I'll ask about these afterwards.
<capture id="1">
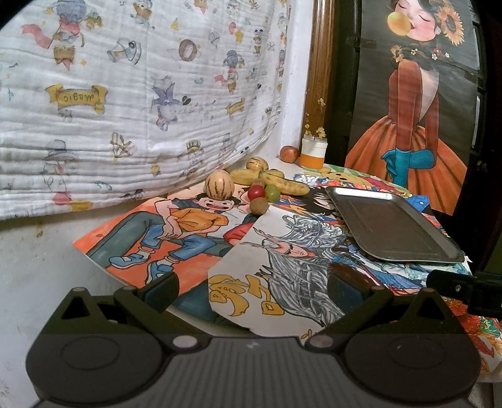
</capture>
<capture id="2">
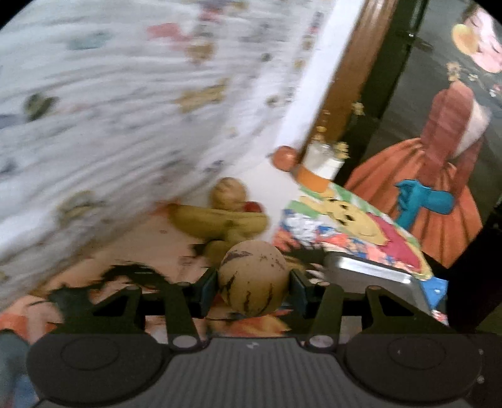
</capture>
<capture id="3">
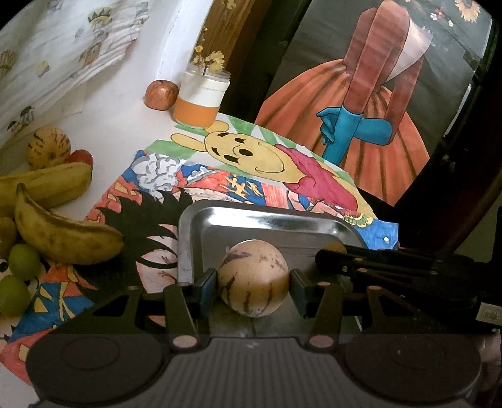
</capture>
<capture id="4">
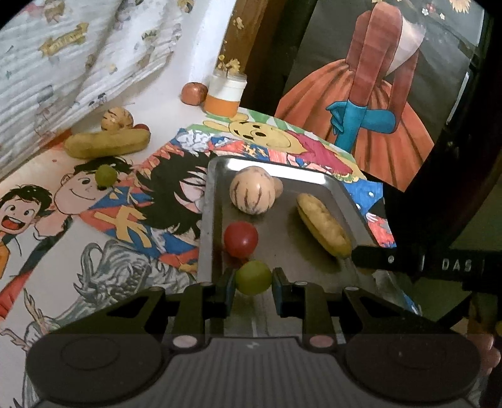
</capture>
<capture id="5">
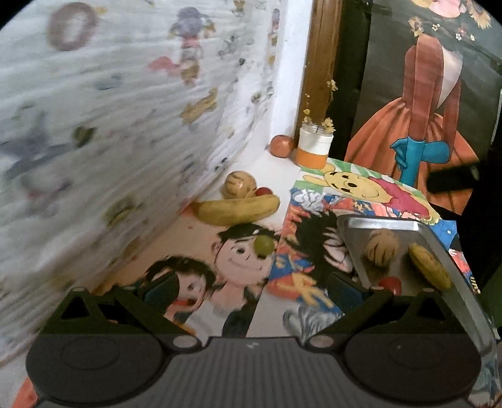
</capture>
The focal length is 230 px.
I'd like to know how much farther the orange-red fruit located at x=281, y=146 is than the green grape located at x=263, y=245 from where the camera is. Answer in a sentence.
The orange-red fruit located at x=281, y=146 sits deeper in the scene than the green grape located at x=263, y=245, by 286 mm.
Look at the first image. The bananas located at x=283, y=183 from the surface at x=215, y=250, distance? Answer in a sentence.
In the real scene, the bananas located at x=283, y=183 and the surface at x=215, y=250 are separated by 241 mm, point to point.
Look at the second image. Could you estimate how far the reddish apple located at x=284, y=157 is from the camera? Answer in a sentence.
The reddish apple located at x=284, y=157 is at a depth of 527 mm.
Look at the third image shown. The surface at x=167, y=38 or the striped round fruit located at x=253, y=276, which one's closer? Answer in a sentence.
Measured from the camera, the closer of the striped round fruit located at x=253, y=276 and the surface at x=167, y=38 is the striped round fruit located at x=253, y=276.
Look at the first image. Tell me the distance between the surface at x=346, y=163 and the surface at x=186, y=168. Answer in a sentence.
The surface at x=346, y=163 and the surface at x=186, y=168 sit about 813 mm from each other.
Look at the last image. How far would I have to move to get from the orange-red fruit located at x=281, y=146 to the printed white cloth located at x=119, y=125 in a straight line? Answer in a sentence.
The real-world distance between the orange-red fruit located at x=281, y=146 and the printed white cloth located at x=119, y=125 is approximately 469 mm.
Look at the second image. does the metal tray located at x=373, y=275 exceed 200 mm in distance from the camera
Yes
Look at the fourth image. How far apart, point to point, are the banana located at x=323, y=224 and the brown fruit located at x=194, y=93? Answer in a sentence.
The brown fruit located at x=194, y=93 lies at a distance from the banana located at x=323, y=224 of about 439 mm.
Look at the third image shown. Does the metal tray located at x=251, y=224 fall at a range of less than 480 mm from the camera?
Yes
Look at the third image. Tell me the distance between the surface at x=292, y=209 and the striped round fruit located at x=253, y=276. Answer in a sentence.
The actual distance between the surface at x=292, y=209 and the striped round fruit located at x=253, y=276 is close to 133 mm.
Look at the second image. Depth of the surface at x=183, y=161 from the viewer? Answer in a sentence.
The camera sees the surface at x=183, y=161 at a depth of 216 mm.
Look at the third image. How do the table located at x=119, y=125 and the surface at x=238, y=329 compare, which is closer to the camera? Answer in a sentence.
Between the table located at x=119, y=125 and the surface at x=238, y=329, the one more in the foreground is the surface at x=238, y=329.
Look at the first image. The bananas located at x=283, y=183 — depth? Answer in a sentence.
The range from the camera to the bananas located at x=283, y=183 is 438 mm.
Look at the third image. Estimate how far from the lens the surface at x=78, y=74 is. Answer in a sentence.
Measured from the camera, the surface at x=78, y=74 is 168 mm away.
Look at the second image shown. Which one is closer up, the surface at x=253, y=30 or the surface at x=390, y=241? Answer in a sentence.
Between the surface at x=253, y=30 and the surface at x=390, y=241, the lens is nearest to the surface at x=253, y=30.
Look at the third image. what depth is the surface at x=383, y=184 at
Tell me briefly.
The surface at x=383, y=184 sits 717 mm from the camera.
